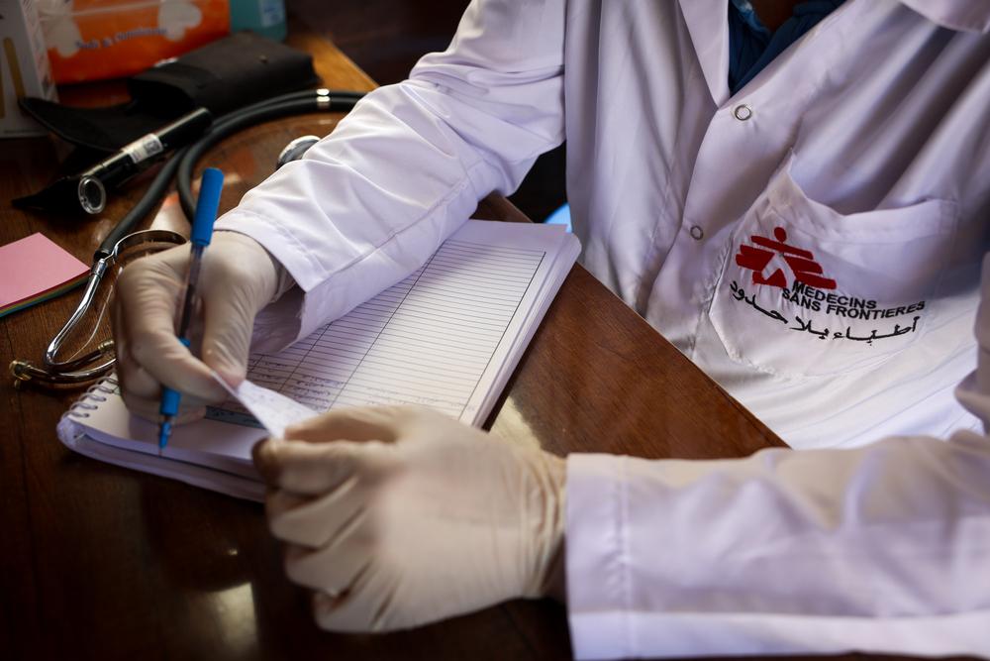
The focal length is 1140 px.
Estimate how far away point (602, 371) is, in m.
0.586
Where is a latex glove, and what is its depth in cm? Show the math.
Pixel: (412, 517)
Edge pixels: (269, 499), (560, 535)
Size in pixels = sqrt((560 - 269)**2 + (535 - 499)**2) = 293 px
Actual size ~ 12.4 cm
Distance = focal length * actual size / size in pixels = 1140 * 12.4 / 293 = 48.2 cm
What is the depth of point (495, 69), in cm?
71.3
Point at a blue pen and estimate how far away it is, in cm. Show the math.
Pixel: (190, 288)
Edge pixels: (160, 451), (214, 167)
Size in pixels = sqrt((214 - 160)**2 + (451 - 167)**2) = 289 px
Actual size ~ 14.1 cm
Distance = focal length * actual size / size in pixels = 1140 * 14.1 / 289 = 55.6 cm
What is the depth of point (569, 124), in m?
0.763
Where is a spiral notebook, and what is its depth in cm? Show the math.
Pixel: (363, 359)
Edge pixels: (94, 458), (577, 252)
Size in pixels = sqrt((577 - 94)**2 + (458 - 252)**2) = 525 px
Actual size ~ 26.9 cm
Distance = focal length * actual size / size in pixels = 1140 * 26.9 / 525 = 58.4 cm
